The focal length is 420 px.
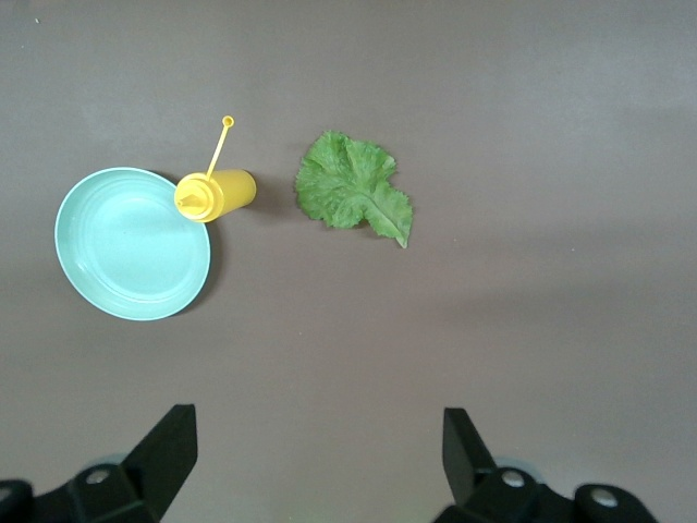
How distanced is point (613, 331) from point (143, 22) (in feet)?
2.37

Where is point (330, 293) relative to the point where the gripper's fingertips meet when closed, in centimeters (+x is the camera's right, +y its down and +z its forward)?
(-1.7, -1.9, 40.6)

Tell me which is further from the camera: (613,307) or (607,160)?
(613,307)

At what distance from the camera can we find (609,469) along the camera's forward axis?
0.63 metres

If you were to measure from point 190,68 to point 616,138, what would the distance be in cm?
53.0

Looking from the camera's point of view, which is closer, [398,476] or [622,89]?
[622,89]

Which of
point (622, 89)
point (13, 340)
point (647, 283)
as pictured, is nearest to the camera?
point (622, 89)

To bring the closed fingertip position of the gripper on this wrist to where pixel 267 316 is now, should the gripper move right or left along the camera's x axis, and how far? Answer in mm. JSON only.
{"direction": "left", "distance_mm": 104}

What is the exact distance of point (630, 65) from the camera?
497 millimetres

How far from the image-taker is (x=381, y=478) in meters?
0.64

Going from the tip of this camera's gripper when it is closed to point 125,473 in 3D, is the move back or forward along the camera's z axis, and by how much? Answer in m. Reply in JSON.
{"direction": "back", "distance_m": 0.052}

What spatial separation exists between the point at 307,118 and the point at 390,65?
4.60 inches

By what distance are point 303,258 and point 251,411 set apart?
24.4cm

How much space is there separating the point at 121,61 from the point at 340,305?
40.6 cm

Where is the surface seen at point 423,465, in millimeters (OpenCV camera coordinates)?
(108, 304, 630)

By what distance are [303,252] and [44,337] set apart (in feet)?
1.29

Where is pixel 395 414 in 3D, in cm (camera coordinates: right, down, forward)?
(6.5, 22.0, 61.0)

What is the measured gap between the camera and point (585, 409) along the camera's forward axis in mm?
603

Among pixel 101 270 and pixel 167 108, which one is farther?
pixel 101 270

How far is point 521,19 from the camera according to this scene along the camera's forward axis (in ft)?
1.60

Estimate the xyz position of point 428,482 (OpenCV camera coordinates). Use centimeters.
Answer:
(11.8, 33.3, 63.7)

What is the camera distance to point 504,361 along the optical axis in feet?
1.93

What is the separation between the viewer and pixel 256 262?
562 millimetres

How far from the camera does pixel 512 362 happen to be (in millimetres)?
588

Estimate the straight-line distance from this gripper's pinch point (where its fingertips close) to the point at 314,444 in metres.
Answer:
0.51

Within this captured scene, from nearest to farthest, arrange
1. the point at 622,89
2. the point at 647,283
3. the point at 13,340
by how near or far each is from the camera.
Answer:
1. the point at 622,89
2. the point at 647,283
3. the point at 13,340

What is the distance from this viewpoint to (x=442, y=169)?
529 millimetres
